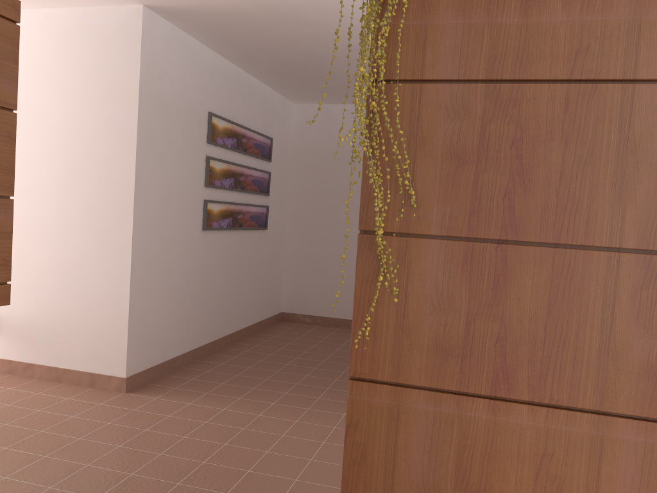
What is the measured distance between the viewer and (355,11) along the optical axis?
348cm

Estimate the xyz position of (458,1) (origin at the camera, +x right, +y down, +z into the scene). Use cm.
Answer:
(33, -62, 144)

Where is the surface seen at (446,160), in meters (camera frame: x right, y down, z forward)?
(0.30, -0.22, 1.47)

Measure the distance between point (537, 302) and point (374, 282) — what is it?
16.4 inches

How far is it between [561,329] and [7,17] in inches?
88.1

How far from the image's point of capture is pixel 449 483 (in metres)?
1.49

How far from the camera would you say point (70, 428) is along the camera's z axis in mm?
3089

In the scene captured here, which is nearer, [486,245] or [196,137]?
[486,245]

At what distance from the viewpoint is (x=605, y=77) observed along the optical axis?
4.46 feet

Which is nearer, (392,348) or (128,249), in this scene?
(392,348)

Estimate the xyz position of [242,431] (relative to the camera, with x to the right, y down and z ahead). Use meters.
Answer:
(-0.48, 1.04, 3.21)

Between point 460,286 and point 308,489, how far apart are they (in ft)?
5.09

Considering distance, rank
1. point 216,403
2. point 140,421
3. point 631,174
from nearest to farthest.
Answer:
1. point 631,174
2. point 140,421
3. point 216,403

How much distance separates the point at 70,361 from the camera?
384cm

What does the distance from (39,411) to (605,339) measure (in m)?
3.13

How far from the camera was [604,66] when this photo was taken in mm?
1361

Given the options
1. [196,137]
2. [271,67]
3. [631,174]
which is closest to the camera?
[631,174]

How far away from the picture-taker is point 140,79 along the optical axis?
3642 millimetres

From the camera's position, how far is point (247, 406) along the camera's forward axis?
3628 millimetres

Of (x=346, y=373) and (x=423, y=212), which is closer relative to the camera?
(x=423, y=212)

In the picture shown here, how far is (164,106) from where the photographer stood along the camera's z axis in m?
3.93

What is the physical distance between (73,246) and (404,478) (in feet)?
9.96

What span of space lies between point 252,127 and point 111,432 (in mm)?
3197
